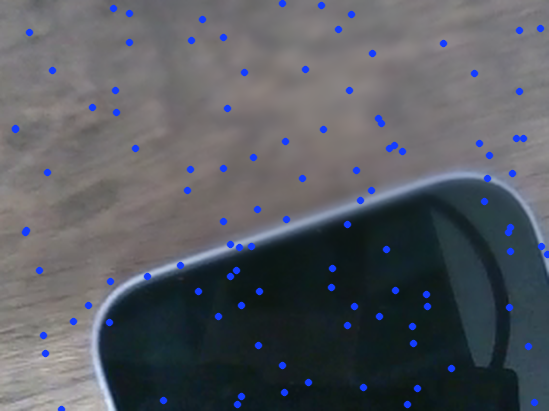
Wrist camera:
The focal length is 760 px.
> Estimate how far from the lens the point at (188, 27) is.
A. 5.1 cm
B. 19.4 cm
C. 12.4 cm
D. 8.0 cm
C
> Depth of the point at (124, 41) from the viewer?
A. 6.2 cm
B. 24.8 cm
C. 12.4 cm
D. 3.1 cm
C
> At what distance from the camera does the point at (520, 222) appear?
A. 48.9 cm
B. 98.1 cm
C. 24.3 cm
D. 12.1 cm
D
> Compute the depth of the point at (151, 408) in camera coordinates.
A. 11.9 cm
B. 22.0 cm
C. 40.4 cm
A
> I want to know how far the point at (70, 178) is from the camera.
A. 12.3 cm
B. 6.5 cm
A
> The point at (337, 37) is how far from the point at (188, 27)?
2.4 cm
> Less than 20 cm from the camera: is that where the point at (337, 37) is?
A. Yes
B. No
A
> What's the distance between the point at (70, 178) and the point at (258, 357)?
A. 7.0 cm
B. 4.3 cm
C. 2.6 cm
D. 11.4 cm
B
